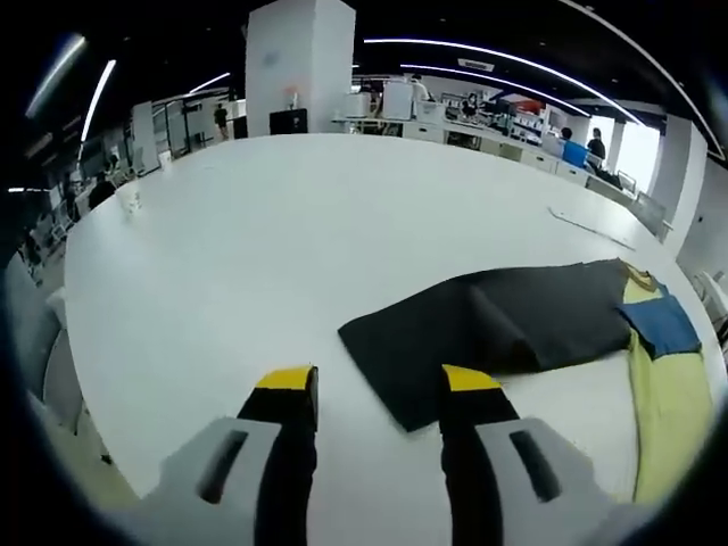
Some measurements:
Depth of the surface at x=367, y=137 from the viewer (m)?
Roughly 0.90 m.
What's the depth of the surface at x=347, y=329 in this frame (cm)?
Roughly 17 cm.
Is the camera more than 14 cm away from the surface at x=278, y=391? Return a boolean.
False
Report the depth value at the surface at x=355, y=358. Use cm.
Roughly 15 cm.
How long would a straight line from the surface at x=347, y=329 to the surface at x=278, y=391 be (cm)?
Roughly 9 cm.
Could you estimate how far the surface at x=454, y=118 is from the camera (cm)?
Roughly 441 cm.
